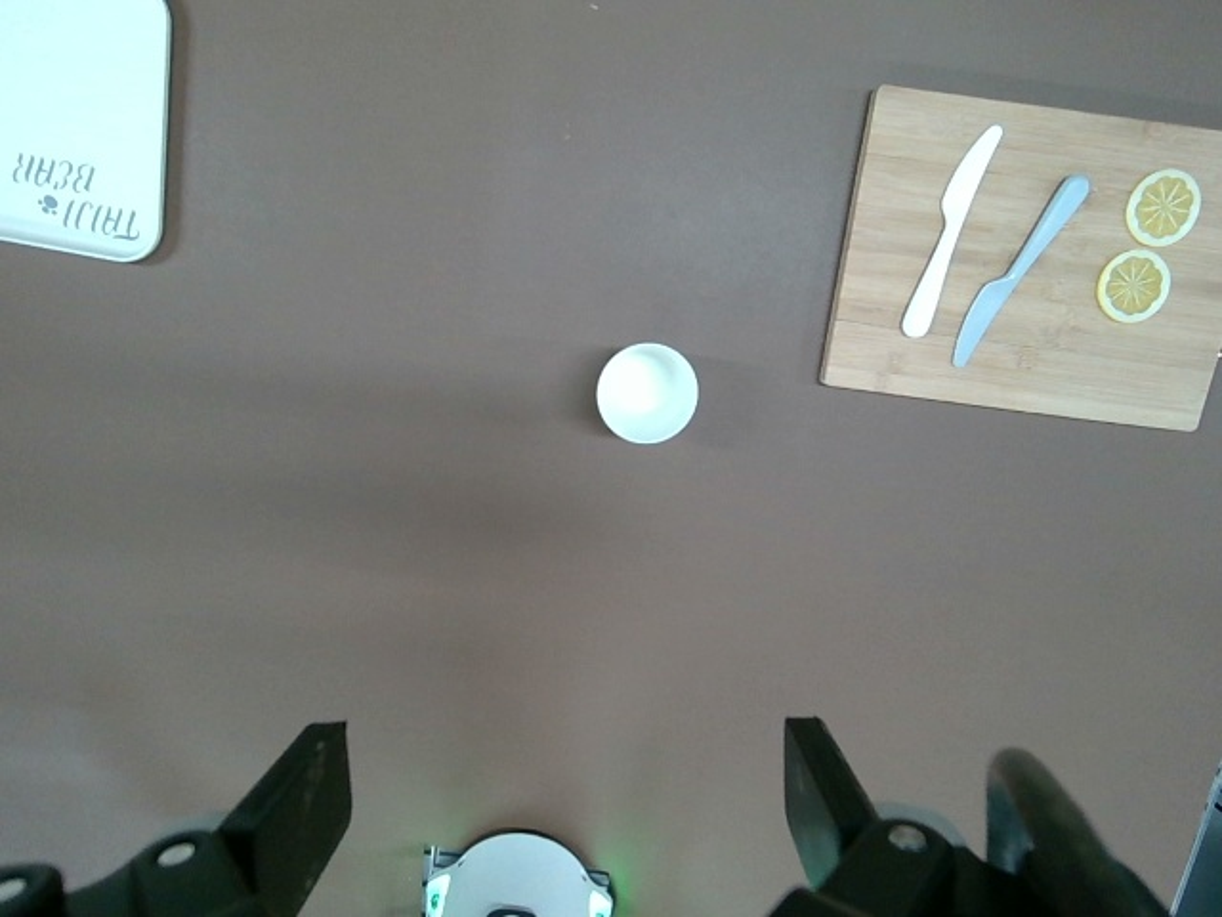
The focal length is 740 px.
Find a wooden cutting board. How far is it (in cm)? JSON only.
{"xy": [1089, 354], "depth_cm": 62.8}
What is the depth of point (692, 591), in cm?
68.3
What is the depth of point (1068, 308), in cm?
61.9
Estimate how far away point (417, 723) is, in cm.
71.4
